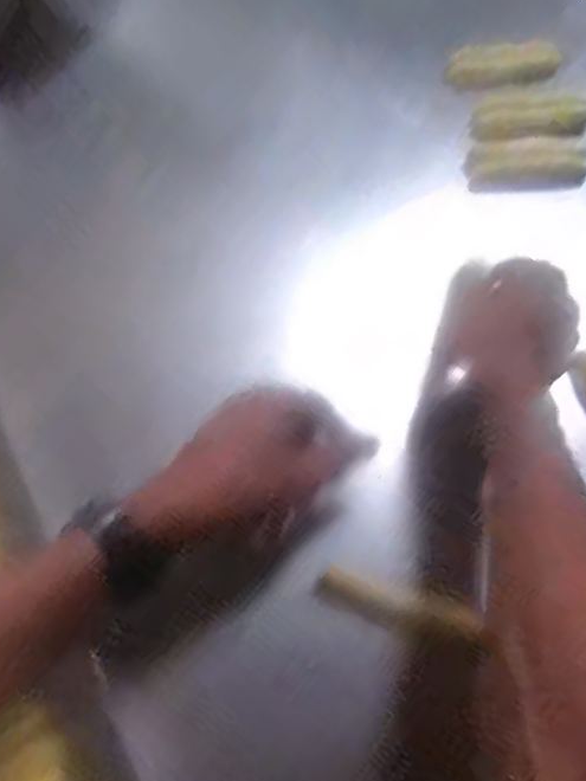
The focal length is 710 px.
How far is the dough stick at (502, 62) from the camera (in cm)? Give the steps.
Edges: (444, 71), (561, 58)
Actual size ≈ 10.4 cm
Size in pixels = sqrt((561 - 444)^2 + (71 - 58)^2) = 118 px
Depth = focal length * actual size / size in pixels = 710 * 10.4 / 118 = 62.6 cm
